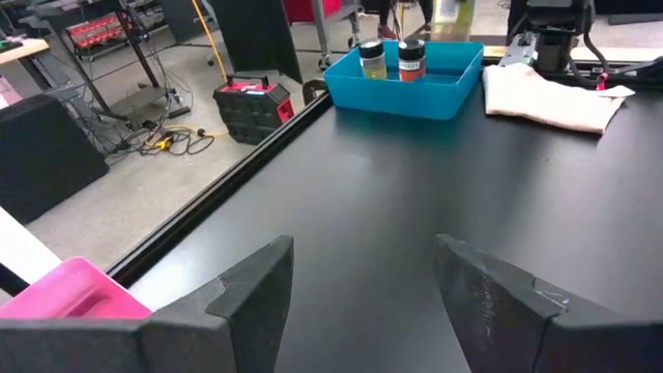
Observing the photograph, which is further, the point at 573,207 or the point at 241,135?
the point at 241,135

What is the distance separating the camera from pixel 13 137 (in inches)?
75.08

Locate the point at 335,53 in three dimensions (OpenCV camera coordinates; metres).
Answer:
(0.006, -1.331, 3.273)

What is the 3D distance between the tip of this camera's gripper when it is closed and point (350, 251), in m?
0.28

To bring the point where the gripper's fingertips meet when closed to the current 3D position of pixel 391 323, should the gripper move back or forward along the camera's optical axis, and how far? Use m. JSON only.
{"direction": "forward", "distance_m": 0.202}

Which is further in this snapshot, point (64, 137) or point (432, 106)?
point (64, 137)

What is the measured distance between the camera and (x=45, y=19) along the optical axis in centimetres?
230.3

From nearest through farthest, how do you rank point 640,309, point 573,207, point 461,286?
point 461,286 < point 640,309 < point 573,207

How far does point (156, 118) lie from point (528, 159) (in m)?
3.14

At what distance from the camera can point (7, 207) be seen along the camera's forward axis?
1.97 m

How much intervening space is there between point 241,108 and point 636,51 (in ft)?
6.30

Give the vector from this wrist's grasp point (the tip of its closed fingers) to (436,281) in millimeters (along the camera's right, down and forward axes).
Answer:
(92, 73, 227)

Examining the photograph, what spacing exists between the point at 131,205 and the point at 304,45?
93.85 inches

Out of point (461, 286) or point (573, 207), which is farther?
point (573, 207)

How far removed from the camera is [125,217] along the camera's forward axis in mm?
1960

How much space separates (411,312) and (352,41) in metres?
3.44

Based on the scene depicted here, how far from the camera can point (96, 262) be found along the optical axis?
170.3cm

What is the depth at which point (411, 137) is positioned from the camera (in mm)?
539

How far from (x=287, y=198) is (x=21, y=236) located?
117.0 centimetres

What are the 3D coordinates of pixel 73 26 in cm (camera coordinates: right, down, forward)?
(-196.8, -122.9, 250.0)

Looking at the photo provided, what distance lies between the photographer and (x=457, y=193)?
1.402 feet

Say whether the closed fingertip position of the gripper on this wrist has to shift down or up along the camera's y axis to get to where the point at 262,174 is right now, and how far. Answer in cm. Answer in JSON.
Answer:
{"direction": "up", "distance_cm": 4.3}

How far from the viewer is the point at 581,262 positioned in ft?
1.06

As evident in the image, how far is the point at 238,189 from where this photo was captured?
0.52 m

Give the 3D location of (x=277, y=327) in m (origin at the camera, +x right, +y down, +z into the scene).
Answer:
(-0.015, 0.036, 0.087)

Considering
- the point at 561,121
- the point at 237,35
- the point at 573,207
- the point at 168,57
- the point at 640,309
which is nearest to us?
the point at 640,309

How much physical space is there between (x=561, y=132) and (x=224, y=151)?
2.15m
